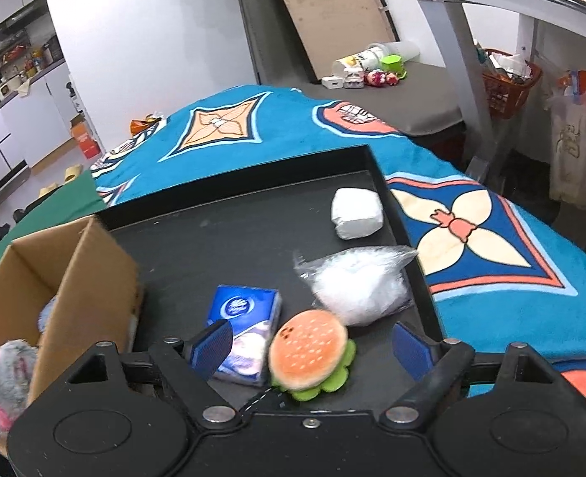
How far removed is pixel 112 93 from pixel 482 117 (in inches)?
55.31

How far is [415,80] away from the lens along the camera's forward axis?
58.1 cm

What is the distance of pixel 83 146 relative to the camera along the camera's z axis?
62.65 inches

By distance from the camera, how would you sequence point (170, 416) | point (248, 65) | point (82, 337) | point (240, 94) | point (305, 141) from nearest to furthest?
point (170, 416) < point (82, 337) < point (305, 141) < point (240, 94) < point (248, 65)

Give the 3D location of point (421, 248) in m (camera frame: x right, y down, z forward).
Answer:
(0.105, 0.007, 0.240)

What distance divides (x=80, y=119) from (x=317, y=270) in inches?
81.11

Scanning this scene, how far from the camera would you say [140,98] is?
3.982 feet

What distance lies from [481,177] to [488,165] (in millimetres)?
32

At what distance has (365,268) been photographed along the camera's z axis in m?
0.183

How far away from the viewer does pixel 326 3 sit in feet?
1.984

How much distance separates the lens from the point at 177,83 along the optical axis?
4.200 ft

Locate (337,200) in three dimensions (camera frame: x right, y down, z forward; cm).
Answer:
(3.7, -3.2, 25.7)

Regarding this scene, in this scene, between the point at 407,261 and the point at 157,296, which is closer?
the point at 407,261

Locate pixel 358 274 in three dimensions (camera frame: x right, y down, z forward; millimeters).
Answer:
(39, 22, 182)

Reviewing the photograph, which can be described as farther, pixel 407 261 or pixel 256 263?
pixel 256 263

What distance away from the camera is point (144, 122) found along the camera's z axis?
3.830 feet

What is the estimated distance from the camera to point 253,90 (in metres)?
0.560

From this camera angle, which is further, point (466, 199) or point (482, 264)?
point (466, 199)

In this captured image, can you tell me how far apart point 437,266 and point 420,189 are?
89 millimetres

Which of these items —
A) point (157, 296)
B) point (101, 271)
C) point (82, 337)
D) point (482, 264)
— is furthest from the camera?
point (157, 296)

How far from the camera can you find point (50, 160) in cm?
186.8

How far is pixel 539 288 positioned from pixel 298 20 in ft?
2.224

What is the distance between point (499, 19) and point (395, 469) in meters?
0.776
